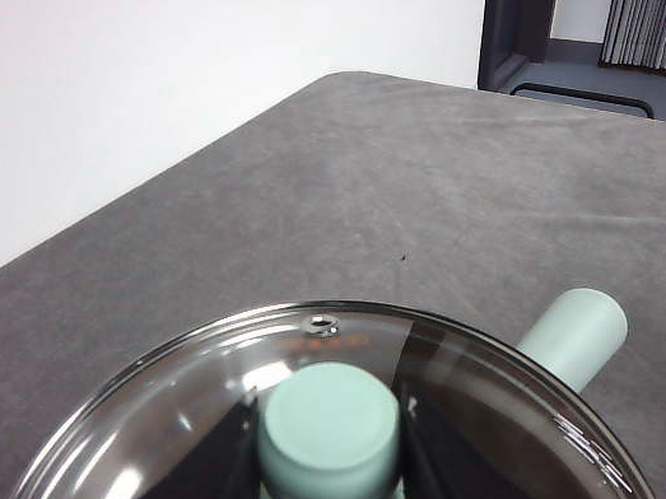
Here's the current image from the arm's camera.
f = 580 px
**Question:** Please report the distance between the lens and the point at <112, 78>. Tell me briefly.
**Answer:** Depth: 53.0 centimeters.

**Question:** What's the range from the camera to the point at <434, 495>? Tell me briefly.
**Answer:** Its depth is about 8.9 centimeters.

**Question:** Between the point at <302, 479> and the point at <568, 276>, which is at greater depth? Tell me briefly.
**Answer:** I think the point at <568, 276>.

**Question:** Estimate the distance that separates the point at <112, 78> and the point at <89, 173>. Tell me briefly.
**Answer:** Close to 8.9 centimeters.

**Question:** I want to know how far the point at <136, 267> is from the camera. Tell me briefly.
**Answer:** It's 47.5 centimeters away.

